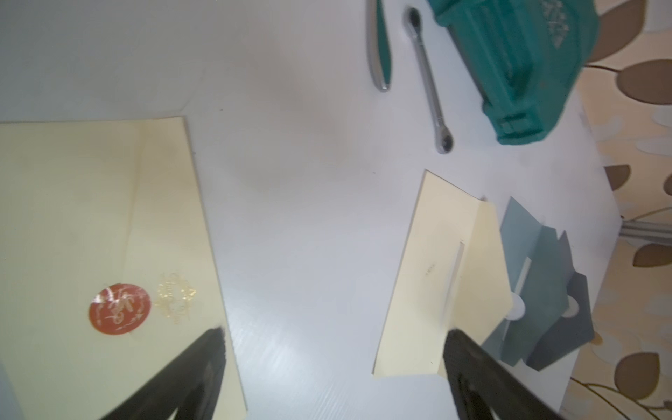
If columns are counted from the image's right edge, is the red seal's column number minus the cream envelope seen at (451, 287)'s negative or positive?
Positive
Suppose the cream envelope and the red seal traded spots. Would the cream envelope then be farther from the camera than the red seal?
No
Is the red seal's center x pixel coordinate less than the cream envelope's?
Yes
